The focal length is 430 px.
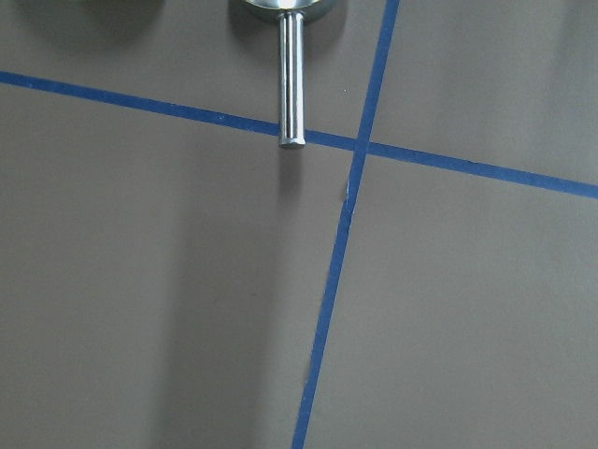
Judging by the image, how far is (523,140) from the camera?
33.9 cm

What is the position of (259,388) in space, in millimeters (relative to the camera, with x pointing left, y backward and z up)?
(35, -365, -140)

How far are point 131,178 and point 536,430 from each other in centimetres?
39.3

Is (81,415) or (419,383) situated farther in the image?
(81,415)

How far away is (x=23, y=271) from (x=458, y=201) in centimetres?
37.5

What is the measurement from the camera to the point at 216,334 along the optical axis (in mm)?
366

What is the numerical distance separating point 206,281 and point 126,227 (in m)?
0.08

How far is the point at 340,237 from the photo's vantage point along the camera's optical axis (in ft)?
1.16

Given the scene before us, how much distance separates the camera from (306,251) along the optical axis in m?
0.36

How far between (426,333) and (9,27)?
437 millimetres

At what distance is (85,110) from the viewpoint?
366mm

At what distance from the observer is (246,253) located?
361 millimetres

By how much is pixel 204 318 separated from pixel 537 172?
29.5cm

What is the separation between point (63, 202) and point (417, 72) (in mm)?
315

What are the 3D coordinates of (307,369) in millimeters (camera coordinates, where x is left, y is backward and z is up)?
(-6, -361, -122)

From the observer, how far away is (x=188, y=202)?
36.3 cm

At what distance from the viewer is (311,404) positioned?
0.36 m

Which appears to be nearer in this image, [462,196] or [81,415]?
[462,196]

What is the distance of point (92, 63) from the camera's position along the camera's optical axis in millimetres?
364

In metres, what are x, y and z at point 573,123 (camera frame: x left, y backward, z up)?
(-0.213, -0.336, 0.077)

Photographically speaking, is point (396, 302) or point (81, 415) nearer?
point (396, 302)
